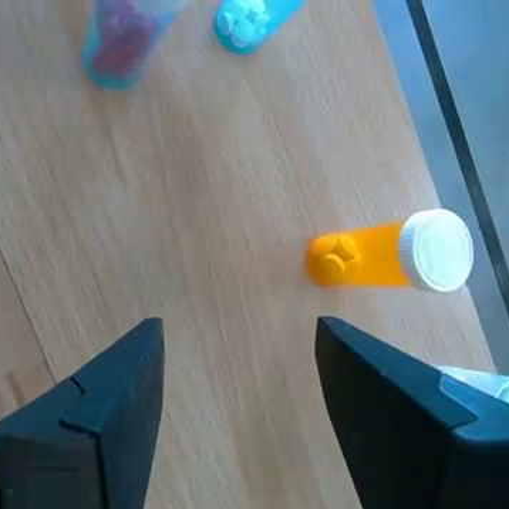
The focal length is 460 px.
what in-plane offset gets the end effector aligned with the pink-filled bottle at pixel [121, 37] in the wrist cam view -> 0.036 metres to the left / 0.069 metres up
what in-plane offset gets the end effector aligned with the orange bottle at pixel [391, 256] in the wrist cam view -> 0.052 metres to the right / 0.003 metres up
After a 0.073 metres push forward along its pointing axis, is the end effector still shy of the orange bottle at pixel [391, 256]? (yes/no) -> no
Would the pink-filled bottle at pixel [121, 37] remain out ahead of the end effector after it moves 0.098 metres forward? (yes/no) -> no
